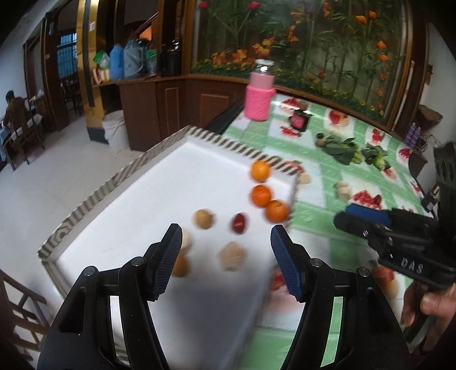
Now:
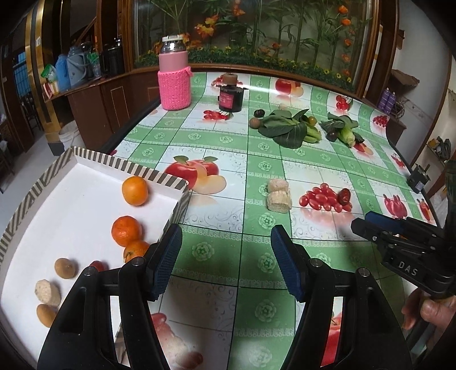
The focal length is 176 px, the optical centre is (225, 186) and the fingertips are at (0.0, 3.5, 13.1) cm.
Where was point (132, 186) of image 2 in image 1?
[261, 167]
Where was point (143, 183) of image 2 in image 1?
[269, 166]
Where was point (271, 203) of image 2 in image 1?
[340, 193]
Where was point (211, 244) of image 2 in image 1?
[310, 212]
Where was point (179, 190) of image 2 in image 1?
[291, 176]
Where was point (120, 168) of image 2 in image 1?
[245, 153]
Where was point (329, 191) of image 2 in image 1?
[368, 195]
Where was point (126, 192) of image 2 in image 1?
[256, 170]
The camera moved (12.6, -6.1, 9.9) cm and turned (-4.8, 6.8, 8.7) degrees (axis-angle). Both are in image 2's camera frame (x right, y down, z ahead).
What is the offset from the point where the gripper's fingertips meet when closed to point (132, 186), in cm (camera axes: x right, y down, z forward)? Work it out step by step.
In image 1: (261, 167)
Lens distortion: too large to triangulate
Depth by eye ≈ 17.6 cm
Right of the camera ≈ -10.4 cm
Down from the camera ≈ 0.1 cm
From the fingertips = (right, down, depth) - fingertips = (-10.4, 0.1, 17.6) - (0.0, 3.5, 13.1) = (-10.4, -3.4, 4.5) cm
Between the fingers? no
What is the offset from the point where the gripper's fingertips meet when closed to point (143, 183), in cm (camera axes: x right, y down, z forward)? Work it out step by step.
In image 1: (269, 166)
Lens distortion: too large to triangulate
Depth by eye ≈ 18.6 cm
Right of the camera ≈ -9.5 cm
Down from the camera ≈ -0.3 cm
From the fingertips = (right, down, depth) - fingertips = (-9.5, -0.3, 18.6) - (0.0, 3.5, 13.1) = (-9.5, -3.8, 5.5) cm
Between the fingers? no
